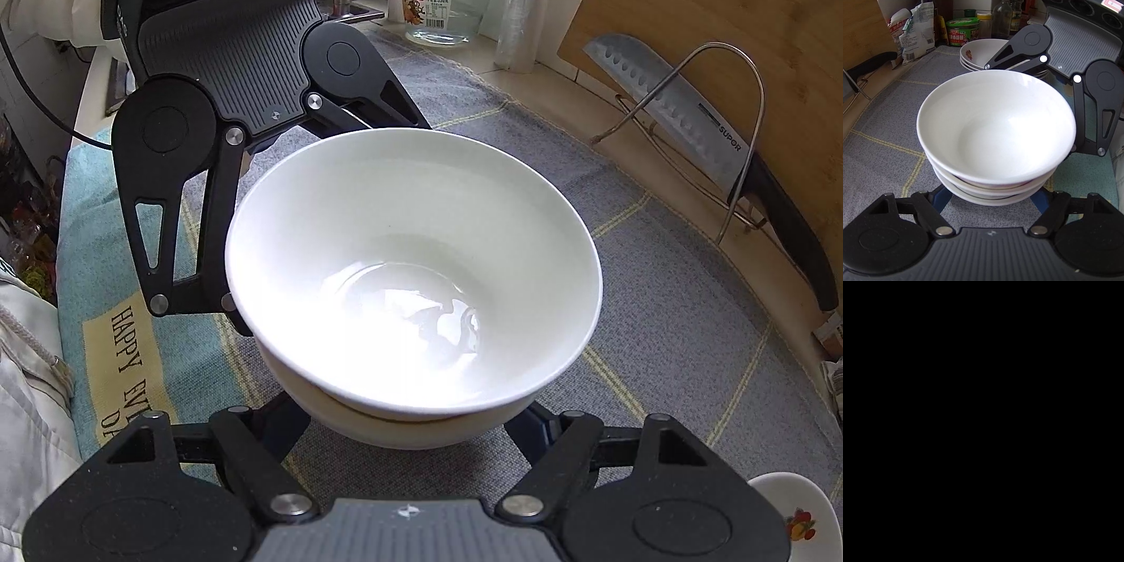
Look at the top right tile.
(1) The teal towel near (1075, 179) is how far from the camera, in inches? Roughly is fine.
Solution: Somewhere near 7 inches.
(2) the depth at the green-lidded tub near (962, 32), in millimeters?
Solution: About 381 millimeters from the camera.
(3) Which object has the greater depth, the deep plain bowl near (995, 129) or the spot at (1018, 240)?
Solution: My answer is the deep plain bowl near (995, 129).
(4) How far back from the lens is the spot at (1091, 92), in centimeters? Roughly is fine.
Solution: 11 centimeters, roughly.
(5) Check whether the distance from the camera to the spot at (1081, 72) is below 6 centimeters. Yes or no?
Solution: no
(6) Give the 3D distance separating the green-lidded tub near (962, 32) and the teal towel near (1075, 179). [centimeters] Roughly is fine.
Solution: I'd say 45 centimeters.
